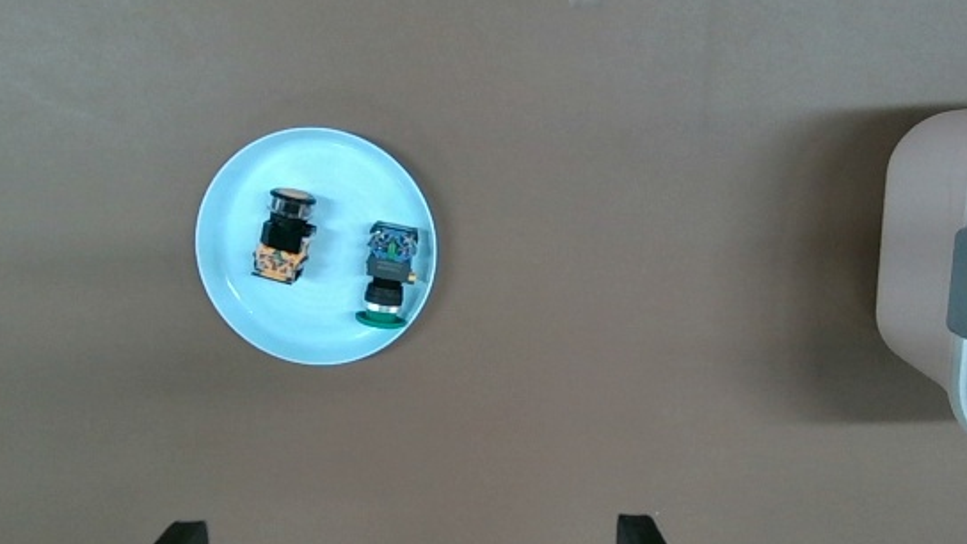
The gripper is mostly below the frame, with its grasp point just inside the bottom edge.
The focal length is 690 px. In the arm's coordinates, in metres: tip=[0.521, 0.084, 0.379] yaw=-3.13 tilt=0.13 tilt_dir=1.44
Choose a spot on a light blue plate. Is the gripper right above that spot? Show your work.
Light blue plate: pixel (303, 320)
Going straight down, the gripper lands at: (456, 242)
Gap right in the image ≈ -0.124 m
Gap up in the image ≈ -0.061 m
Image right, in the arm's axes = (cos(yaw), sin(yaw)) = (cos(-3.13), sin(-3.13)) = (-1.000, -0.012)
Image up, in the arm's axes = (-sin(yaw), cos(yaw)) = (0.012, -1.000)
Move = gap right · image right + gap up · image up = -0.124 · (-1.000, -0.012) + (-0.061) · (0.012, -1.000) = (0.123, 0.062) m
Goal = tip + move = (0.521, 0.084) + (0.123, 0.062) = (0.644, 0.146) m
Distance to move = √(0.123² + 0.062²) = 0.138 m
Lined up (within 0.02 m)? 0.138 ≥ 0.02, so no
